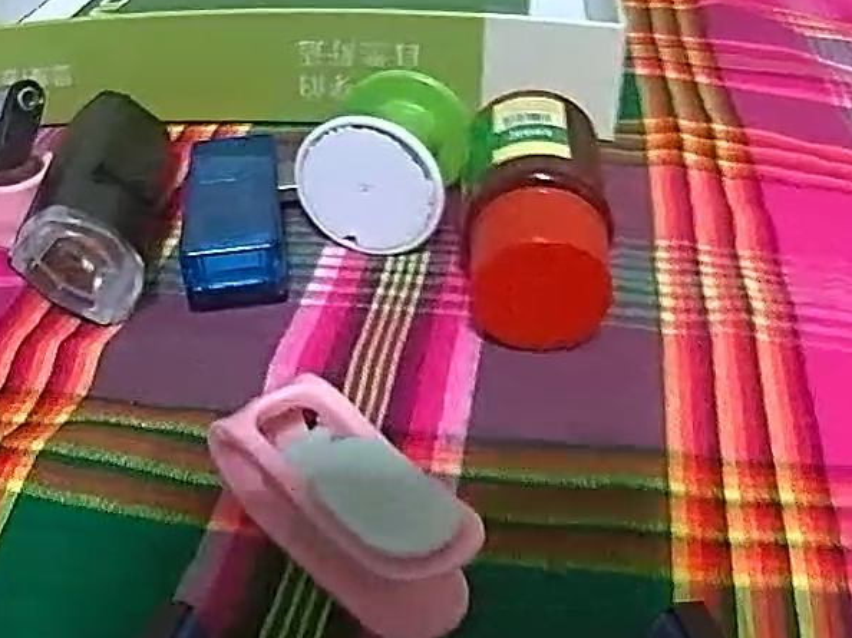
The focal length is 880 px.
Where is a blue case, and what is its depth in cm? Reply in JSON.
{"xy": [233, 225], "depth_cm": 18.0}
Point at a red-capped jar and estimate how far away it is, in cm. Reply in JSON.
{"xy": [541, 218], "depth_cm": 15.7}
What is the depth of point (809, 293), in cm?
18.6
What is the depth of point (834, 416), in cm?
15.9
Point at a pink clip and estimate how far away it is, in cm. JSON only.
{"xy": [352, 505], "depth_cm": 11.9}
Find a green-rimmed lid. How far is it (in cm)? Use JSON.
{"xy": [380, 168], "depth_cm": 18.1}
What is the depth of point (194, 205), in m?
0.185
